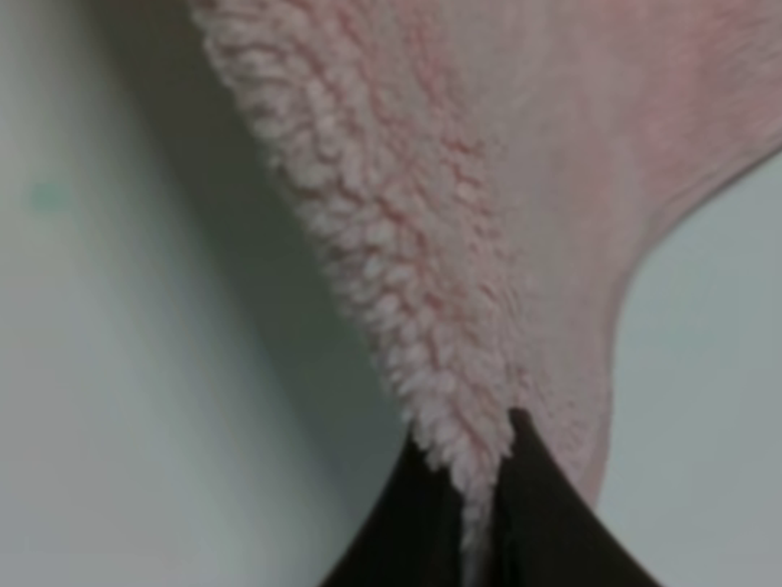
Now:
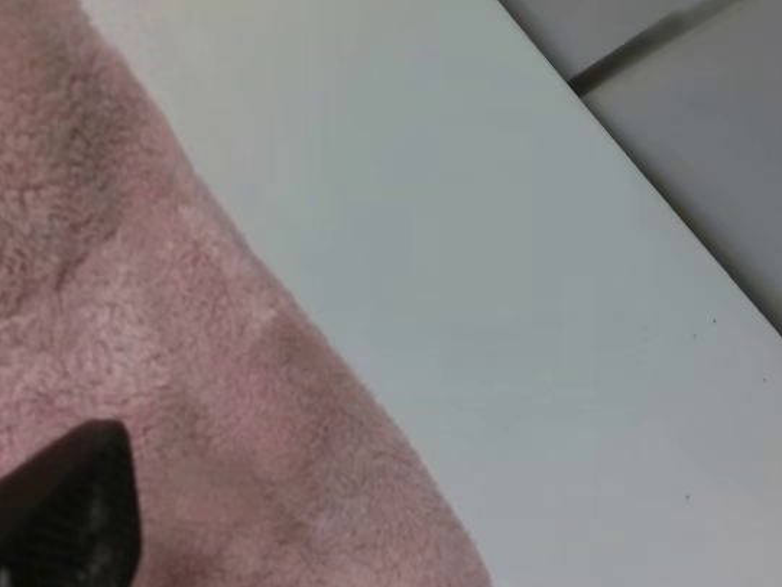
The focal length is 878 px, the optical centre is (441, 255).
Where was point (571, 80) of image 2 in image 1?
out of view
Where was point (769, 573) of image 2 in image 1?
out of view
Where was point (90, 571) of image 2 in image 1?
on the gripper
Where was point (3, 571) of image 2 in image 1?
on the gripper
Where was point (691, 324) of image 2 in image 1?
out of view
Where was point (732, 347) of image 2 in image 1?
out of view
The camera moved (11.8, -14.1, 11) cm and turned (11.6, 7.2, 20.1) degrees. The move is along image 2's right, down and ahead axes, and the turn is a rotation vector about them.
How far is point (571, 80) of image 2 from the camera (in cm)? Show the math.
Match in image 1: out of view, so can't triangulate
Depth by eye: about 28.0 cm
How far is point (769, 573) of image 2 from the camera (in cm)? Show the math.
Match in image 1: out of view, so can't triangulate
Depth by eye: about 27.2 cm
